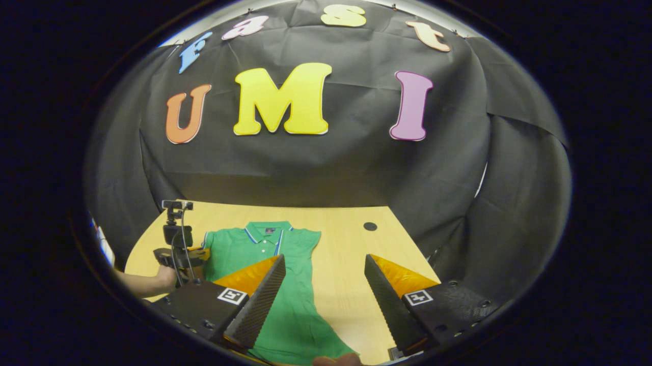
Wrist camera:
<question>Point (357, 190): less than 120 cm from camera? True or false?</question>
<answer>True.</answer>
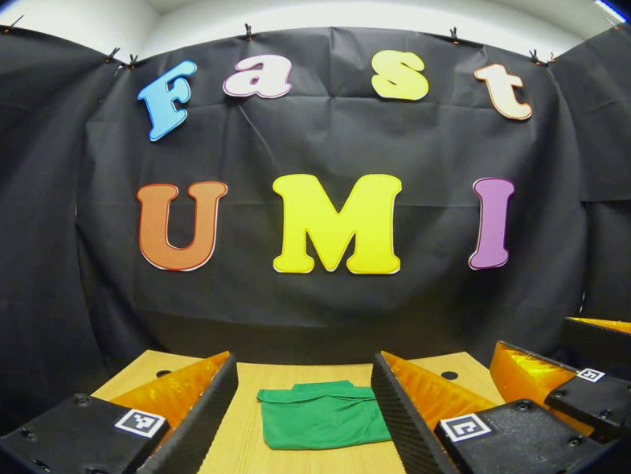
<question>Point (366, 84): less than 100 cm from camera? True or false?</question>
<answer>True.</answer>
